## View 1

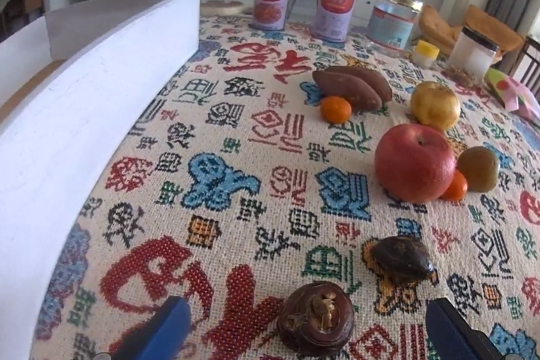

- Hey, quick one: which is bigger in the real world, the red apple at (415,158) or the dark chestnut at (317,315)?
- the red apple
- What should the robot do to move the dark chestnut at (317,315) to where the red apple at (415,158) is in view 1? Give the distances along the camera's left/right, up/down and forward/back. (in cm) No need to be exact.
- right 7 centimetres; up 9 centimetres; forward 5 centimetres
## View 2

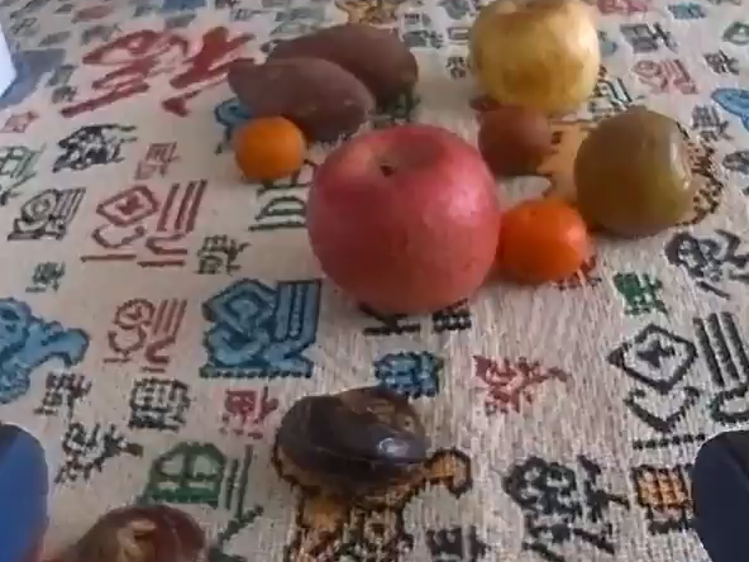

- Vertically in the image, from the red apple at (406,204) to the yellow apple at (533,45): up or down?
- up
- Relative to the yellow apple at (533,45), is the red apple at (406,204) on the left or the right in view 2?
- left
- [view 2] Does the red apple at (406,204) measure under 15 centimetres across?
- yes
